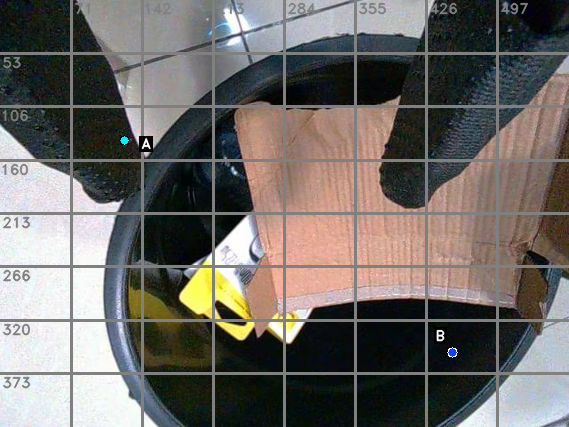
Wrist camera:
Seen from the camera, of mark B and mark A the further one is mark B.
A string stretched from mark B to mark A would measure 26 centimetres.
